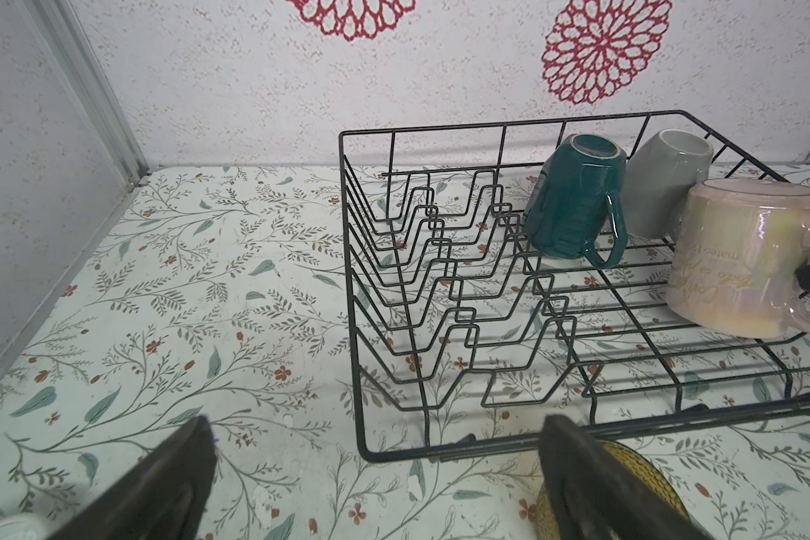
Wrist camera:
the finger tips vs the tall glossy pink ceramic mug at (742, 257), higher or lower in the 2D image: lower
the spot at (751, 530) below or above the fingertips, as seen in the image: below
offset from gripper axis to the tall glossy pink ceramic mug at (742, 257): 31cm to the right, then 6cm down
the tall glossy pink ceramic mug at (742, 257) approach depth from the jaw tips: 20cm
